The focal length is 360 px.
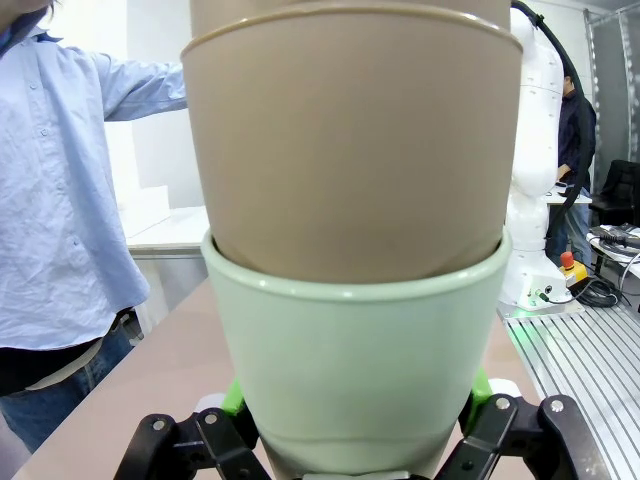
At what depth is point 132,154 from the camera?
1.75 metres

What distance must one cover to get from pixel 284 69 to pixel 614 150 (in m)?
4.17

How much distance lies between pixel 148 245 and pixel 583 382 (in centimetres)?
135.8

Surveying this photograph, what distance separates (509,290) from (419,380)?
0.90m

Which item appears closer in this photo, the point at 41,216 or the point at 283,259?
the point at 283,259

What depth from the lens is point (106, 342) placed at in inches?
24.57

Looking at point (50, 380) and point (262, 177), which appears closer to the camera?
point (262, 177)

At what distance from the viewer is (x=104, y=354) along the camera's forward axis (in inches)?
24.18

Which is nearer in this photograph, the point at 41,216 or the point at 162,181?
the point at 41,216

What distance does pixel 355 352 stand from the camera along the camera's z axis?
65 millimetres

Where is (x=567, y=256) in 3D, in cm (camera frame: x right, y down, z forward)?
(69.4, 2.9, 85.7)

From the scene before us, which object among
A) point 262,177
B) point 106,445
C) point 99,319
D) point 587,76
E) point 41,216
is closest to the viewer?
point 262,177

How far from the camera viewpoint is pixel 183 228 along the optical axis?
141.1 cm

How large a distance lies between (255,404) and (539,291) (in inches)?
35.70

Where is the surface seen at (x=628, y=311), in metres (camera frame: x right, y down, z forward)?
(0.828, 0.175, 0.712)

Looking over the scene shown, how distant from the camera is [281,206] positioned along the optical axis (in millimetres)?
59

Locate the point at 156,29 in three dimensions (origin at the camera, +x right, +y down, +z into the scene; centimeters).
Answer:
(-101.4, -134.1, 180.4)

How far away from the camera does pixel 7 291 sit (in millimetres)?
396

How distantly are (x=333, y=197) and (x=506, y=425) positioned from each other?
0.07 metres

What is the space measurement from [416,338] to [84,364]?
0.70 metres

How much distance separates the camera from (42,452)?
0.30 metres

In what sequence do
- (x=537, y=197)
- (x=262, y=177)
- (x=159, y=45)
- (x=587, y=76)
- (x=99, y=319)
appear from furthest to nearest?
(x=587, y=76), (x=159, y=45), (x=537, y=197), (x=99, y=319), (x=262, y=177)

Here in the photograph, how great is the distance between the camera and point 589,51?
2799 mm
